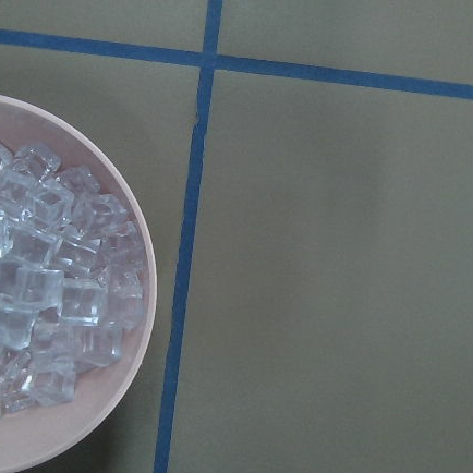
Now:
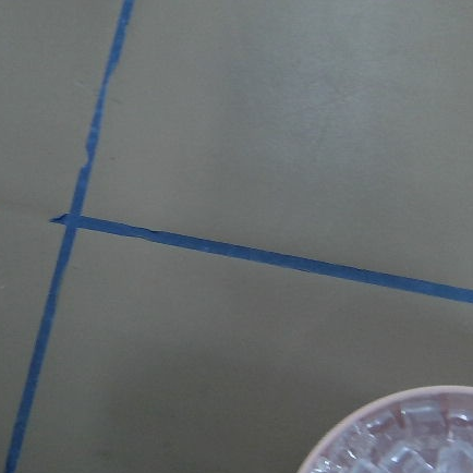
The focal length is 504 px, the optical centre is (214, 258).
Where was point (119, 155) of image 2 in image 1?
out of view
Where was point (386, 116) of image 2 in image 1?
out of view
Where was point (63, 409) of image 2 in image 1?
out of view
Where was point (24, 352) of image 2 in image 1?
out of view
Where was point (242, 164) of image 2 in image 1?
out of view
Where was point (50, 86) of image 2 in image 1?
out of view
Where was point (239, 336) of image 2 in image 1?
out of view
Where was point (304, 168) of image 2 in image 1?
out of view
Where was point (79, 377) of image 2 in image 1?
out of view
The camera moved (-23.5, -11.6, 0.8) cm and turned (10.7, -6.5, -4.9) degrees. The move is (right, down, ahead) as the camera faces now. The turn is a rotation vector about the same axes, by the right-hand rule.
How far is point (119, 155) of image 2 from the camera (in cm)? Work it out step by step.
Match in image 1: out of view, so can't triangulate
Estimated depth ~ 42.0 cm
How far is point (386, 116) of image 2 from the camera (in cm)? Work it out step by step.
Match in image 1: out of view, so can't triangulate
Estimated depth ~ 40.4 cm
